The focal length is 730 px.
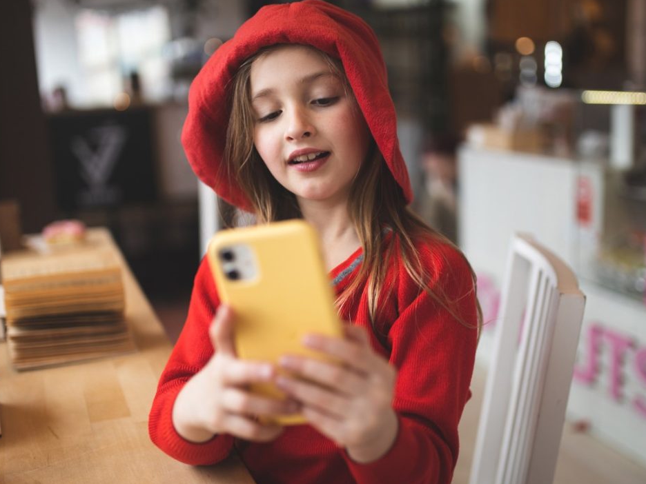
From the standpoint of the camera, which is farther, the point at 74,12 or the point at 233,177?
the point at 74,12

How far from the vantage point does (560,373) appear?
99 cm

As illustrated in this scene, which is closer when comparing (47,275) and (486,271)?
(47,275)

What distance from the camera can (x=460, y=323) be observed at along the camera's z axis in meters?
0.89

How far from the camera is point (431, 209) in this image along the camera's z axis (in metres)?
3.82

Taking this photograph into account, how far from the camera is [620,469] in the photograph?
2321 mm

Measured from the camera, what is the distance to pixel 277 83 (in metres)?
0.95

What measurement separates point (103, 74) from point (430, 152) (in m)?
3.93

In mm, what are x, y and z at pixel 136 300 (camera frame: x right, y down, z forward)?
(-425, 133, 1678)

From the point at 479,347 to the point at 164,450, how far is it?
104 inches

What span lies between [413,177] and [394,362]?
5.07 m

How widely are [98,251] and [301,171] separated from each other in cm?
120

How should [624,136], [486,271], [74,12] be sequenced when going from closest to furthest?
[624,136]
[486,271]
[74,12]

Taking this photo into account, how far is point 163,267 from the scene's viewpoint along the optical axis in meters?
5.48

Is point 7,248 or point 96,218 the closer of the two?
point 7,248

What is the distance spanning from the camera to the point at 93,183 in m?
5.30

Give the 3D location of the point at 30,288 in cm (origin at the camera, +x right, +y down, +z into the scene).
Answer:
(-51, 8, 127)

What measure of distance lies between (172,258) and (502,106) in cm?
279

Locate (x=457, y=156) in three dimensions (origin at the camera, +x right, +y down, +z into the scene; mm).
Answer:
(770, -489, 4185)

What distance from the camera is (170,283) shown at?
16.9ft

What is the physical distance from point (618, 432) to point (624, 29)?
3.20 m

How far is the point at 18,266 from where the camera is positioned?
4.91ft

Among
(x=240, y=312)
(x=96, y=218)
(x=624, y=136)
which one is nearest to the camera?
(x=240, y=312)
